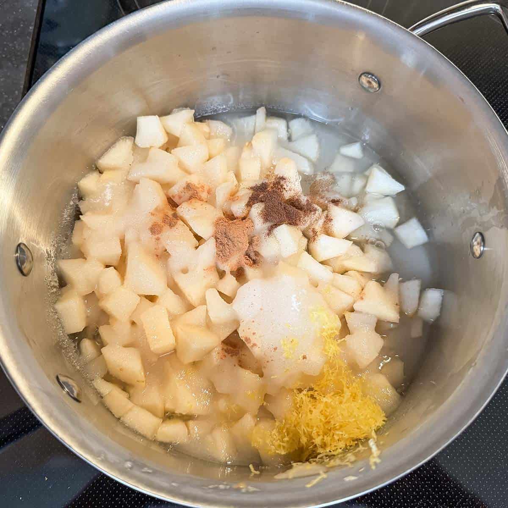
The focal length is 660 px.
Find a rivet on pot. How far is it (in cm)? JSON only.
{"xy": [23, 259], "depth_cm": 25.4}
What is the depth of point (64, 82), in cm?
25.9
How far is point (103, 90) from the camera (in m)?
0.279
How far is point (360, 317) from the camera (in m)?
0.275
